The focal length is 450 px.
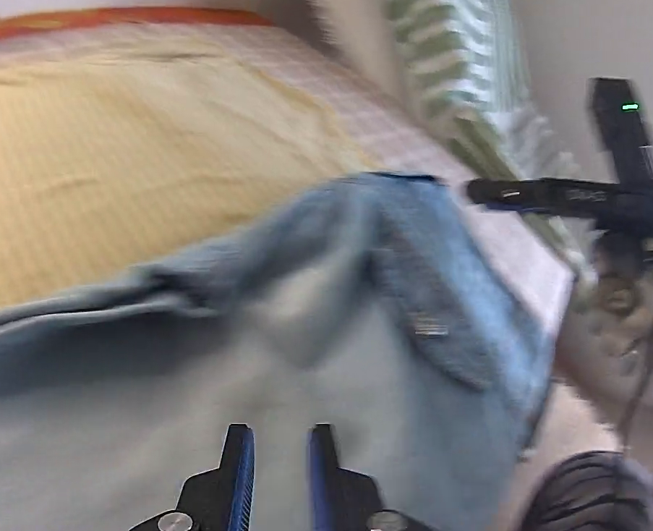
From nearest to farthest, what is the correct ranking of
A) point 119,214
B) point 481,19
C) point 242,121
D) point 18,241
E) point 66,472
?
point 66,472
point 18,241
point 119,214
point 242,121
point 481,19

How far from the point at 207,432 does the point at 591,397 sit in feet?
1.971

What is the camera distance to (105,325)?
183mm

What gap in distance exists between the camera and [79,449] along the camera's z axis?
5.73 inches

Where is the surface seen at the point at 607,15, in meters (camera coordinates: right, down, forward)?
(0.822, -0.744, 0.950)

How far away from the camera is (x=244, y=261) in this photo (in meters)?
0.226

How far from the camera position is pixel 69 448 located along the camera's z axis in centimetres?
14.4

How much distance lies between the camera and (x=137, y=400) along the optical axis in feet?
0.560

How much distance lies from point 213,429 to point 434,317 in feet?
0.492

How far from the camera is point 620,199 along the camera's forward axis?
0.226 meters

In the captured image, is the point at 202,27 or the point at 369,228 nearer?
the point at 369,228

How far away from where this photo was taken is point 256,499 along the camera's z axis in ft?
0.539

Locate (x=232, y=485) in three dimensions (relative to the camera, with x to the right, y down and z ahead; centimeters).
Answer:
(-1.9, 4.6, 8.4)

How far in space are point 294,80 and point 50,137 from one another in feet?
1.012

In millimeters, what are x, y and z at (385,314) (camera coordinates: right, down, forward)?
(35, 28, 258)

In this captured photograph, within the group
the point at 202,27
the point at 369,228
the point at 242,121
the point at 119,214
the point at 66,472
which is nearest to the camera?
the point at 66,472

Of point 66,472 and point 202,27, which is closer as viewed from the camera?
point 66,472

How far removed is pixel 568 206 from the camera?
0.790 ft

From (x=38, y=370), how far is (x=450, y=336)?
8.88 inches

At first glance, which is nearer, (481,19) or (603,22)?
(481,19)

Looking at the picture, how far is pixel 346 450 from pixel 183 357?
0.087 meters

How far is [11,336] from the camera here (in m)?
0.148

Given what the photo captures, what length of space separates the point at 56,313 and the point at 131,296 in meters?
0.035
